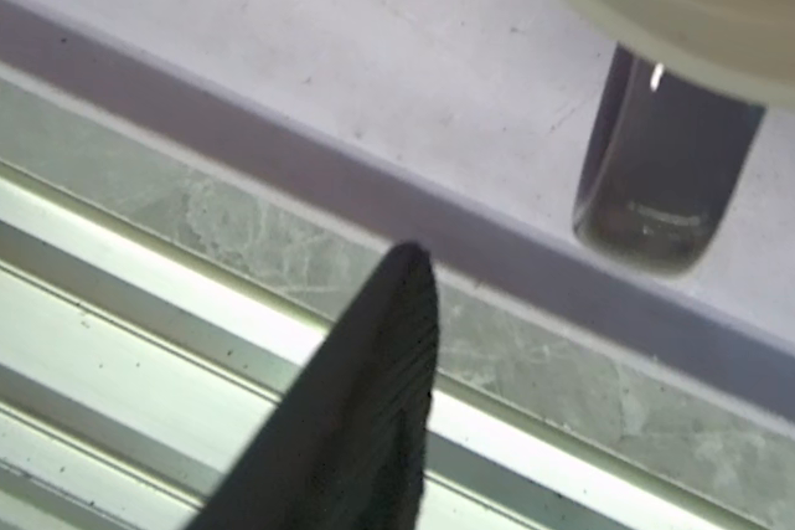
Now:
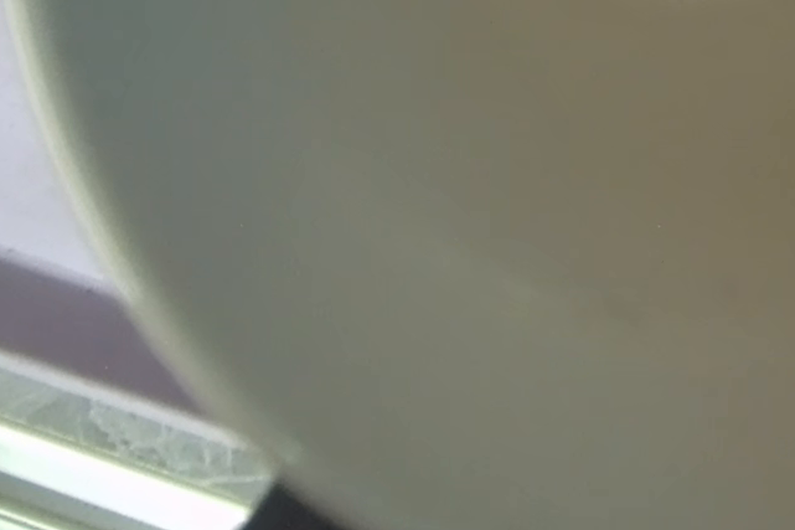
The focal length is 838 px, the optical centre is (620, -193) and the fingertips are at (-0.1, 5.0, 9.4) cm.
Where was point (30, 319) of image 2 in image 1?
[159, 105]
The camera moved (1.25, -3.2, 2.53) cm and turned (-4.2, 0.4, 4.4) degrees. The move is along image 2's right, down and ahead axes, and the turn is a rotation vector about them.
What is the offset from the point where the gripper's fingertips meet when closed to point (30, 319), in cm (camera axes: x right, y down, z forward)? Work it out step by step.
In image 1: (159, 105)
Lens distortion: small
With the camera's turn undone = (159, 105) rotated by (4.2, -0.4, -4.4) degrees = (184, 72)
Shift in y = 72 − 319 = -247 px
Pixels from centre = 72 − (-193) = 265 px
Depth = (focal length × move down − pixels from centre × move ahead) / shift = (838 × (-3.2) − 265 × 2.53) / (-247) = (-2681.6 − 670.45) / (-247) = -3352.05 / (-247) = 13.6 cm
Right of the camera ≈ -9.6 cm
Down from the camera ≈ 7.8 cm
From the fingertips = (right, down, depth) − fingertips = (-9.6, 7.8, 13.6) − (-0.1, 5.0, 9.4) = (-9.5, 2.8, 4.2) cm
If I closed now, would that point be between the fingertips? no
